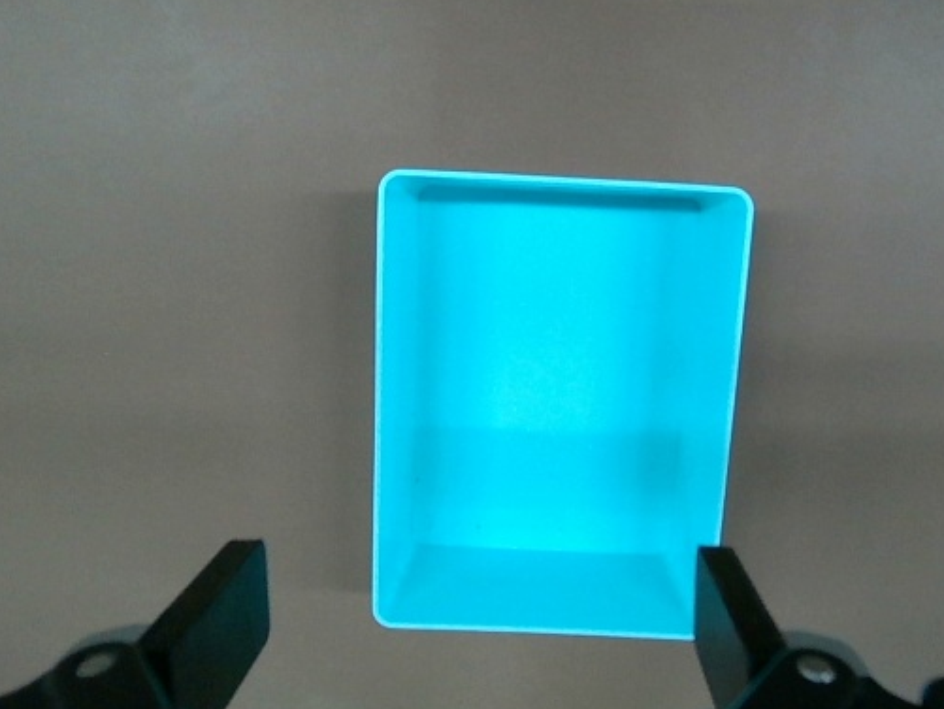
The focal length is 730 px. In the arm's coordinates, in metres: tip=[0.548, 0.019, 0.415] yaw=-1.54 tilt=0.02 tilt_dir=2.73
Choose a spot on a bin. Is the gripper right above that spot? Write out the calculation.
Bin: at (564, 406)
Spot straight below the gripper: (521, 307)
Offset right in the picture ≈ 0.031 m
Offset up in the picture ≈ -0.076 m
Picture right, in the arm's axes = (cos(yaw), sin(yaw)) = (cos(-1.54), sin(-1.54)) = (0.031, -1.000)
Picture up, in the arm's axes = (-sin(yaw), cos(yaw)) = (1.000, 0.031)
Move = offset right × picture right + offset up × picture up = 0.031 × (0.031, -1.000) + (-0.076) × (1.000, 0.031) = (-0.075, -0.033) m
New position = tip + move = (0.548, 0.019) + (-0.075, -0.033) = (0.473, -0.014) m
Length of the move = √((-0.075)² + (-0.033)²) = 0.082 m
Lined up (within 0.02 m)? 0.082 ≥ 0.02, so no
